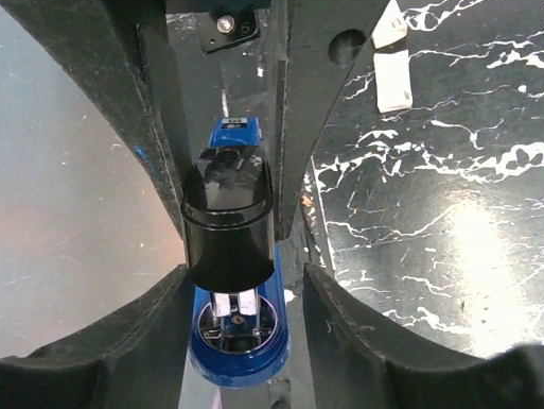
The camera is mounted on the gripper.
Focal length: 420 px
Operator: What is the distance between the camera and the spot at (122,157)?
Robot: 49.4 cm
Operator: How much is the distance from the spot at (363,41) to the spot at (308,85)?
Robot: 1.6 cm
Operator: I'd like the distance from the camera to the spot at (363,41).
Robot: 9.1 cm
Operator: Could you estimate how far the spot at (308,85) is from the camera?
Robot: 10.0 cm
Operator: Depth order question: does the spot at (262,337) come after the spot at (502,206) going away from the camera? Reply YES or NO.
Robot: NO
Operator: Find the distance between the spot at (225,95) and the camera.
Robot: 46.5 cm
Operator: How far away does the spot at (183,228) sit from the point where this was shot?
Robot: 12.6 cm
Operator: Determine the distance from the spot at (183,228) to the spot at (502,206).
Robot: 33.9 cm
